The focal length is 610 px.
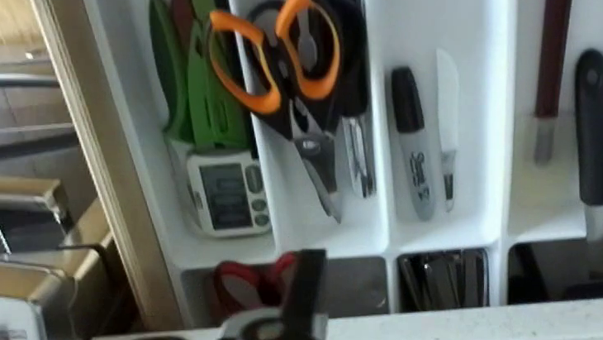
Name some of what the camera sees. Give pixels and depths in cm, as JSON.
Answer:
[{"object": "timer", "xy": [227, 191], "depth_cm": 51.6}]

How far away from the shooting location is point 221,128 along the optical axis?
1.615 ft

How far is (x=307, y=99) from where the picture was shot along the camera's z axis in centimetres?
43.7

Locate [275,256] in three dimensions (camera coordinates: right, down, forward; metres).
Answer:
(-0.022, 0.073, 0.518)

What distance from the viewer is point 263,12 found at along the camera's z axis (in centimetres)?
43.5

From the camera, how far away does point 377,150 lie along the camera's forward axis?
0.46m

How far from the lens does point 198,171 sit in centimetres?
51.1

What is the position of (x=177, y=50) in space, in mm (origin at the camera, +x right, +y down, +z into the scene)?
(-90, -87, 469)

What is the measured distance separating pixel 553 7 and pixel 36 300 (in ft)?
1.34

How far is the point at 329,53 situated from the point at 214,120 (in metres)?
0.11

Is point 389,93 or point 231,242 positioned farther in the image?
point 231,242

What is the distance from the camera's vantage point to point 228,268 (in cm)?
51.6

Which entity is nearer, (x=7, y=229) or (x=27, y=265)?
(x=27, y=265)

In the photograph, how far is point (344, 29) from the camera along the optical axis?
0.43 metres

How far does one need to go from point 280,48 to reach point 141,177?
154 millimetres

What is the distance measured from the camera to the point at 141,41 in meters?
0.47

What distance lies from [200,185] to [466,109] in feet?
0.74

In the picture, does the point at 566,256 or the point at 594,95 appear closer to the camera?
the point at 594,95
